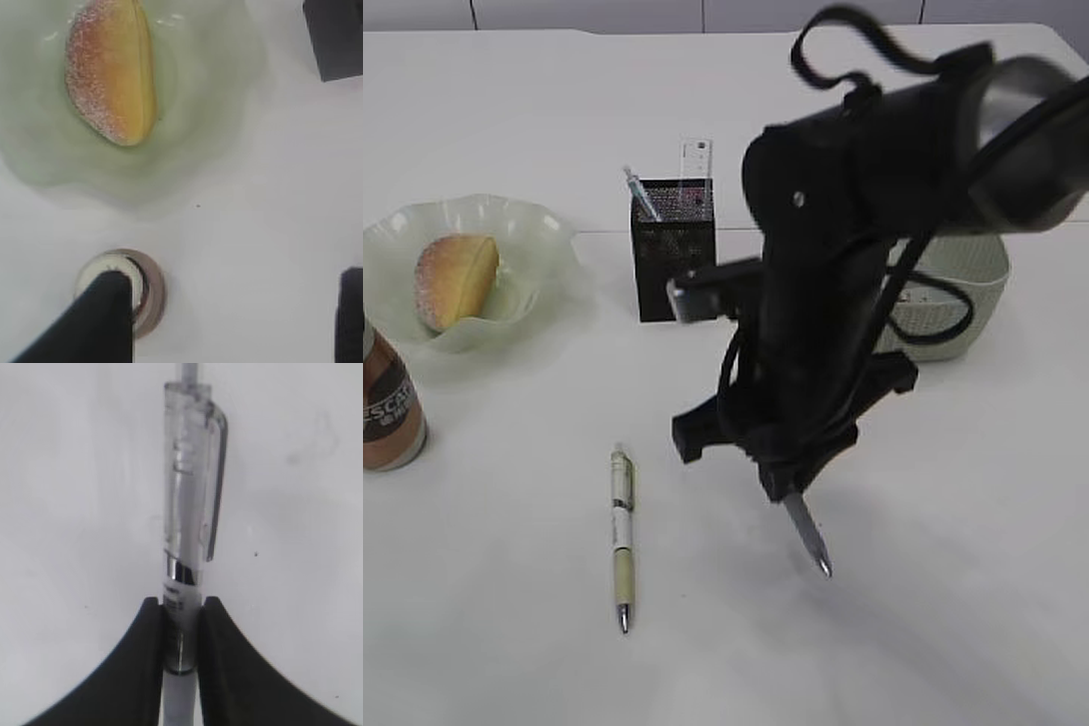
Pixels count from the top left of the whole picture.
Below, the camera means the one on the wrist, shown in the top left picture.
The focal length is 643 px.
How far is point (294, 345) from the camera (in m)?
0.471
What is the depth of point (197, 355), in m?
0.464
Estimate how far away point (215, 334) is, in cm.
46.9
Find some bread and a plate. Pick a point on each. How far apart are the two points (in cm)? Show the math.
Bread: at (113, 67), depth ≈ 45.0 cm
Plate: at (0, 30), depth ≈ 47.8 cm
Gap in the image plane ≈ 9.3 cm
Depth gap = 47.8 − 45.0 = 2.8 cm
Distance = √(gap in the image plane² + depth gap²) = √(9.3² + 2.8²) = 9.7 cm
